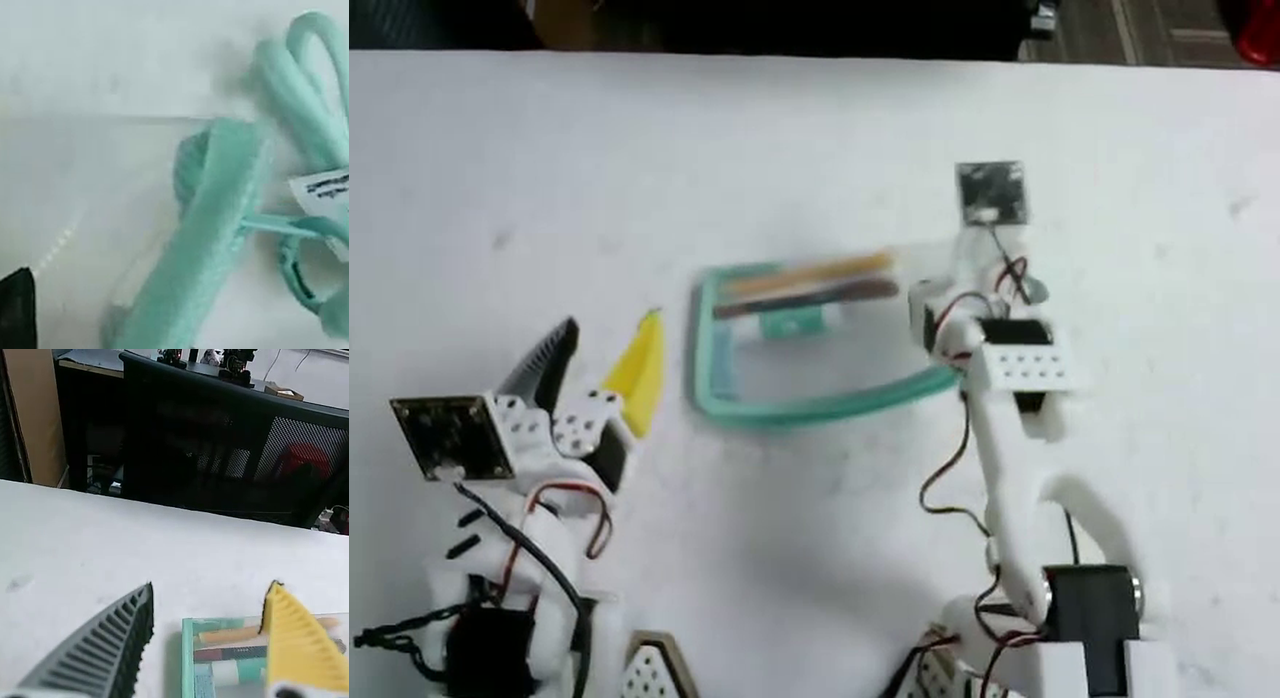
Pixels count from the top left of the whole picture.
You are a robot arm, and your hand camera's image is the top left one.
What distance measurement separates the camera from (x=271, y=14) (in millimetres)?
193

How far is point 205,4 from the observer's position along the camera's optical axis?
192mm

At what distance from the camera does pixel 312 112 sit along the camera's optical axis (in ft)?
0.587

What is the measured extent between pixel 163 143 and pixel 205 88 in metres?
0.020

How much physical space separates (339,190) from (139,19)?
7.5 centimetres

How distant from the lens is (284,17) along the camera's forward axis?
19.4cm

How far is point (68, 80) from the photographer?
0.600 ft

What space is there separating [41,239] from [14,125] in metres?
0.034

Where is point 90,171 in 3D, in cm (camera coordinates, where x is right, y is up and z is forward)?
(-2.4, 0.1, 17.9)

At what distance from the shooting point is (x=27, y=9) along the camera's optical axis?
186 mm

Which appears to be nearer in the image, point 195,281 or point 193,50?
point 195,281

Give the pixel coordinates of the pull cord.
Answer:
[327, 173]

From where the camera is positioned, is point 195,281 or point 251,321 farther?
point 251,321

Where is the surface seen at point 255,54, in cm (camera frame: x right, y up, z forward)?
(2.3, 3.4, 18.8)

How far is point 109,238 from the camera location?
176mm

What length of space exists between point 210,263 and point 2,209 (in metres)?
0.071

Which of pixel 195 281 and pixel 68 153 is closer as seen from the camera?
pixel 195 281

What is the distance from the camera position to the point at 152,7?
0.190m
